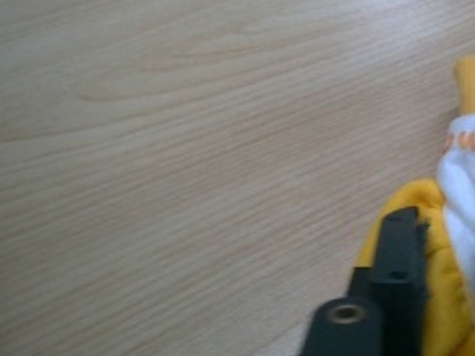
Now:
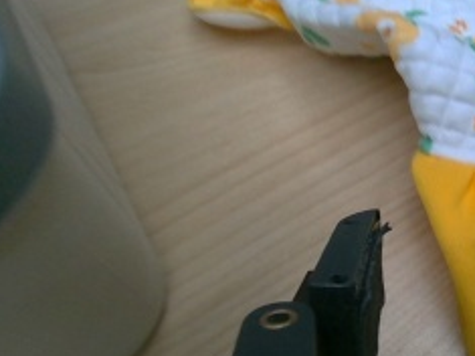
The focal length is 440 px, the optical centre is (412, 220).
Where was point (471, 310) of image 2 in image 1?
moved
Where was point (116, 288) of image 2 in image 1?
out of view
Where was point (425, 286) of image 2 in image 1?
out of view
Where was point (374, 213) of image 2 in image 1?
on the gripper
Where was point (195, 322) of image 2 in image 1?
out of view
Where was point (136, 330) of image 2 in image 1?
out of view
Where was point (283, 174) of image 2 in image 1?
out of view
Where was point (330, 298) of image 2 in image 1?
on the gripper
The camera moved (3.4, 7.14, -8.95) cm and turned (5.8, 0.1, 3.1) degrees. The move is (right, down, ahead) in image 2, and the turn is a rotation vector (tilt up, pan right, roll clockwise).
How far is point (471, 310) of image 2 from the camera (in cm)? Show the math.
Match in image 1: it moved, so can't triangulate
Depth ≈ 13.6 cm
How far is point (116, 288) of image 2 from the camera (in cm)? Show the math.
Match in image 1: out of view, so can't triangulate
Depth ≈ 12.5 cm
